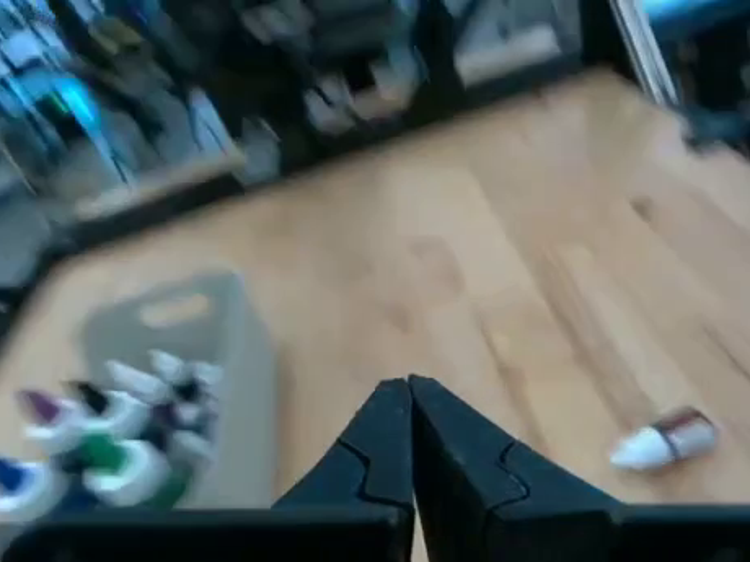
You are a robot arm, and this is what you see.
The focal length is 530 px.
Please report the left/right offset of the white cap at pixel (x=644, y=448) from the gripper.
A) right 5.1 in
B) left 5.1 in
A)
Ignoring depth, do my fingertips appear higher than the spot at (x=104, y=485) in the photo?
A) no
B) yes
B)
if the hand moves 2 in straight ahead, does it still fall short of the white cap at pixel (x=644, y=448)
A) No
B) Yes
B)
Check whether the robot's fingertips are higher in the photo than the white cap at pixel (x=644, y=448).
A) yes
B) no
A)
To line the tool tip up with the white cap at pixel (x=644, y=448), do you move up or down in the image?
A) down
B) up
A)
